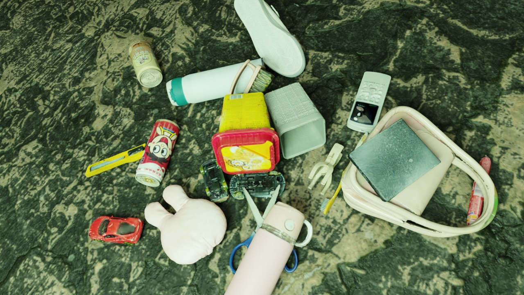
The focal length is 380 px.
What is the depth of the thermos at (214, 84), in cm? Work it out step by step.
Opposite edges: (167, 93), (252, 74)
Physical span parallel to the image plane ~ 19.5 cm
Apparent span = sqrt((252 - 167)**2 + (93 - 74)**2) = 87 px
Depth = focal length * physical span / apparent span = 380 * 19.5 / 87 = 85.2 cm
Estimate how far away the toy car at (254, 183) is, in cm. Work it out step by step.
Opposite edges: (229, 188), (285, 182)
Physical span parallel to the image plane ~ 10.6 cm
Apparent span = sqrt((285 - 229)**2 + (188 - 182)**2) = 56 px
Depth = focal length * physical span / apparent span = 380 * 10.6 / 56 = 71.9 cm
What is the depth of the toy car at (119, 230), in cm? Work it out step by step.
Opposite edges: (90, 226), (141, 233)
Physical span parallel to the image plane ~ 9.8 cm
Apparent span = sqrt((141 - 90)**2 + (233 - 226)**2) = 51 px
Depth = focal length * physical span / apparent span = 380 * 9.8 / 51 = 73.0 cm
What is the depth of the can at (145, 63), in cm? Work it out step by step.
Opposite edges: (137, 40), (153, 87)
Physical span parallel to the image plane ~ 11.9 cm
Apparent span = sqrt((153 - 137)**2 + (87 - 40)**2) = 50 px
Depth = focal length * physical span / apparent span = 380 * 11.9 / 50 = 90.4 cm
